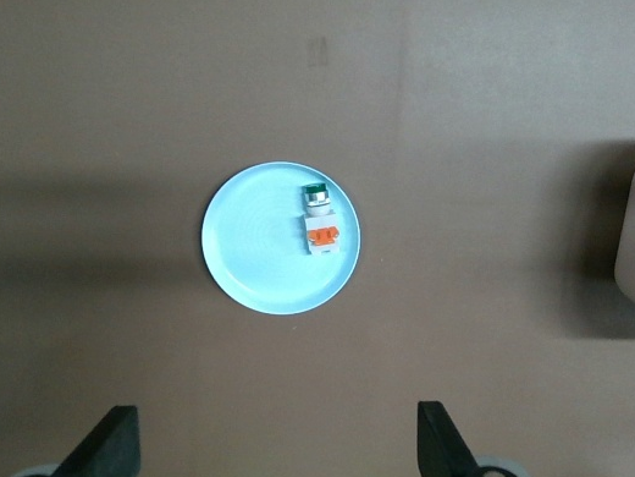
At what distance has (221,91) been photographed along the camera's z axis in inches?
20.50

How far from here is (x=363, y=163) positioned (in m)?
0.548

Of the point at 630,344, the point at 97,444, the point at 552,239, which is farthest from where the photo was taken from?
the point at 630,344

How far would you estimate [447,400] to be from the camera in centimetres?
63.6

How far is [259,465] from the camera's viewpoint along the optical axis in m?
0.651

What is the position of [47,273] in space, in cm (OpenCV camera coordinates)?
(-32.8, 4.2, 56.5)

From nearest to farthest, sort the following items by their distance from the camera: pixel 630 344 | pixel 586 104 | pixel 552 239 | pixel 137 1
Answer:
pixel 137 1 → pixel 586 104 → pixel 552 239 → pixel 630 344

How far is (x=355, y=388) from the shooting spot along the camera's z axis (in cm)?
62.5

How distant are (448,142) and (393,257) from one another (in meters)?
0.150

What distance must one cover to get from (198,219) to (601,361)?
555 mm

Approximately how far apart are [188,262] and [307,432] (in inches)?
11.08

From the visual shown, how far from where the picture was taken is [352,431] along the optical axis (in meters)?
0.643

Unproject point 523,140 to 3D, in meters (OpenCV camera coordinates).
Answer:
(0.239, -0.114, 0.550)

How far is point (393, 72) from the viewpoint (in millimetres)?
524

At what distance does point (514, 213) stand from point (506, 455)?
0.347 metres

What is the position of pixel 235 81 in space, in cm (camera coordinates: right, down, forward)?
(-9.1, -17.3, 51.9)

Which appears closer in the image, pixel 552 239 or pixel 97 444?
pixel 97 444

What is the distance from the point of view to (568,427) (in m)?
0.656

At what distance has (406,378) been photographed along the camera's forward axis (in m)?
0.624

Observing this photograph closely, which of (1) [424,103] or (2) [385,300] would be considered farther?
(2) [385,300]

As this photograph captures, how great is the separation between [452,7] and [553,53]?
0.126 metres

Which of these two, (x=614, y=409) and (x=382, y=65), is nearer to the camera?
(x=382, y=65)

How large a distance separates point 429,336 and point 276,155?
299mm
